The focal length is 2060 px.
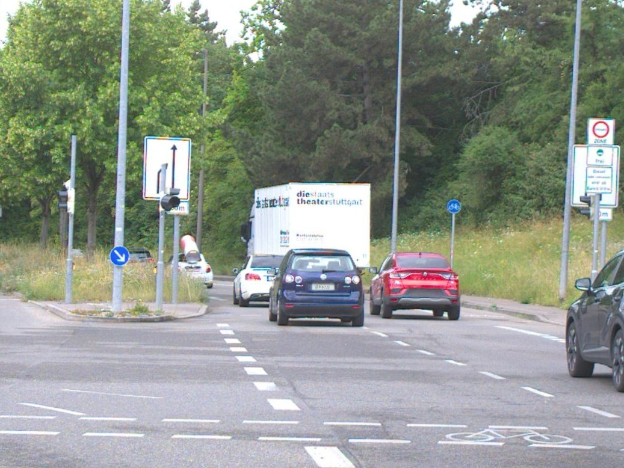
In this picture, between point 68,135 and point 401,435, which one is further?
point 68,135

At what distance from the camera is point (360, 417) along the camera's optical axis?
1868cm

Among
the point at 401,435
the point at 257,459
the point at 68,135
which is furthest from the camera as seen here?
the point at 68,135

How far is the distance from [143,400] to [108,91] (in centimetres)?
4265

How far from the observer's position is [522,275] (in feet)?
220

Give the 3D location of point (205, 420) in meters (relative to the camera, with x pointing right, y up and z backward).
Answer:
(-0.94, -1.63, -18.12)

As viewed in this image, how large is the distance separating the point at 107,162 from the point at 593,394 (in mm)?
42135

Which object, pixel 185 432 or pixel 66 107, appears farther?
pixel 66 107

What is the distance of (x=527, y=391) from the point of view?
22902 millimetres

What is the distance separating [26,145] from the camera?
61566 millimetres

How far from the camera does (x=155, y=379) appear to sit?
2398 cm

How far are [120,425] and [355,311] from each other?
76.4 feet

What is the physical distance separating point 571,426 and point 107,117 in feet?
143

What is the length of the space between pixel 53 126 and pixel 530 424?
145 ft

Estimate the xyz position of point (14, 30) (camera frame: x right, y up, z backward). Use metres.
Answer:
(-10.44, 7.11, -72.09)

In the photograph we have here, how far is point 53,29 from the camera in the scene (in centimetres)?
6301

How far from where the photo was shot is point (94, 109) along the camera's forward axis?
201 feet

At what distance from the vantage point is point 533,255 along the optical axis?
238 feet

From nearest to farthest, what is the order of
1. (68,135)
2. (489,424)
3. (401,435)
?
(401,435), (489,424), (68,135)

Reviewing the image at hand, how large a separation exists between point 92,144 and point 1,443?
37.0 m

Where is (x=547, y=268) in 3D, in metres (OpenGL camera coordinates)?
(7.07, -1.04, -62.55)

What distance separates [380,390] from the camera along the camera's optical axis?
22.6 metres
